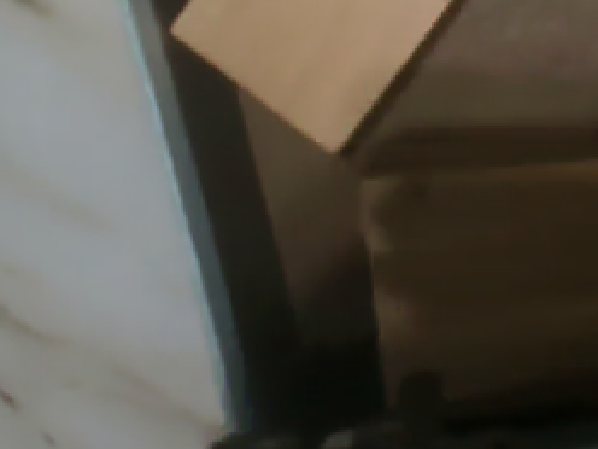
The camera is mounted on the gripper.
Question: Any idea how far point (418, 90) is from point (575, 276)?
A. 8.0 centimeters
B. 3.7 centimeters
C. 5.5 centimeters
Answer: A.

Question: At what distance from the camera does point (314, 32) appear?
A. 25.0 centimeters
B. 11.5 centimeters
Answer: A.

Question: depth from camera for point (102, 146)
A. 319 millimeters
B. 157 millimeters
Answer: A.

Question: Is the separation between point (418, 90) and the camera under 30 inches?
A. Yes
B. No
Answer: A.

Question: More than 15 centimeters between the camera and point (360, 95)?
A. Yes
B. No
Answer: A.

